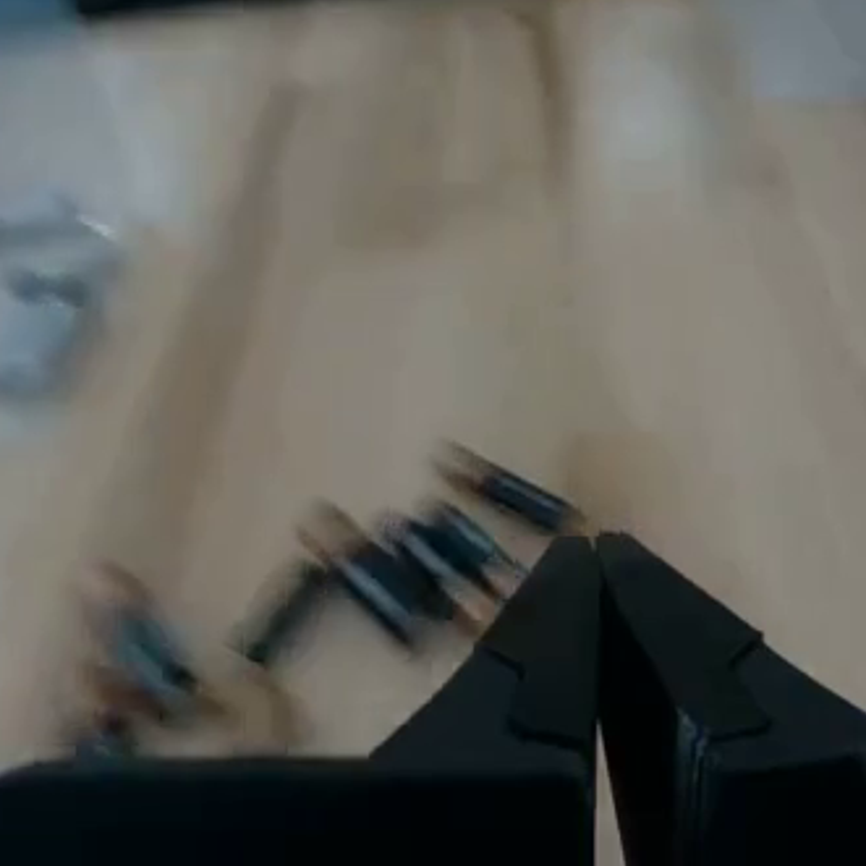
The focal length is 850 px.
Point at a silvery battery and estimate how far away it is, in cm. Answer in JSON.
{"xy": [51, 325], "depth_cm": 30.4}
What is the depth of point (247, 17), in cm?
51.7
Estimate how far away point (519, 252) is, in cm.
32.3
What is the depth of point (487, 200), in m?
0.350
